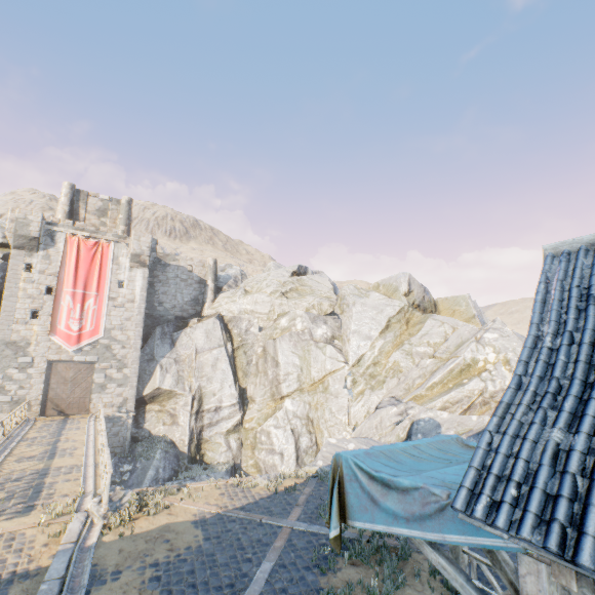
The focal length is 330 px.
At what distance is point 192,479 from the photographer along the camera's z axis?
75.7 feet

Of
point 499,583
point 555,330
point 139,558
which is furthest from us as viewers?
point 139,558

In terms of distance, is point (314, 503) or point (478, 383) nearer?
point (314, 503)

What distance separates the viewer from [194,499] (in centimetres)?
1067

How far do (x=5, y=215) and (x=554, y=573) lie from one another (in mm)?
93849

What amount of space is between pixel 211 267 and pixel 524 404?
32.8m

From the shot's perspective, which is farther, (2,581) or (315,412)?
(315,412)

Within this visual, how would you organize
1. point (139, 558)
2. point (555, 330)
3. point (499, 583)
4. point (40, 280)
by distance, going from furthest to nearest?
1. point (40, 280)
2. point (139, 558)
3. point (499, 583)
4. point (555, 330)

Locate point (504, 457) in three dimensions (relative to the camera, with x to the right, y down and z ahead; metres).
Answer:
(1.90, 1.47, 2.98)

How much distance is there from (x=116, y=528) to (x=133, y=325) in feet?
67.1

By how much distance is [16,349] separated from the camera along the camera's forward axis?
23109 millimetres

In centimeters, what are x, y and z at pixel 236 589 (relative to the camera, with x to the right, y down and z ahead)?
(-127, 606, 671)

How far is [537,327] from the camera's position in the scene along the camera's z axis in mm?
3922

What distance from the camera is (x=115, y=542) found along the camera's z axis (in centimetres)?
832

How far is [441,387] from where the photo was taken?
1885cm

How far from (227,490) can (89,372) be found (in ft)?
62.9

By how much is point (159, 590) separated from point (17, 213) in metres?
27.1

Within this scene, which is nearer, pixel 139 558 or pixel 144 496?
pixel 139 558

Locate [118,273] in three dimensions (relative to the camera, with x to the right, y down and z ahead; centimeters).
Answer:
(-1468, -192, 2710)

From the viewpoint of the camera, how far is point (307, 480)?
12.7 m

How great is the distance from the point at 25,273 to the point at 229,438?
19377 mm

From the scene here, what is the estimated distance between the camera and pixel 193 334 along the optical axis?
100.0 feet

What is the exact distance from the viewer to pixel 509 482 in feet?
9.12
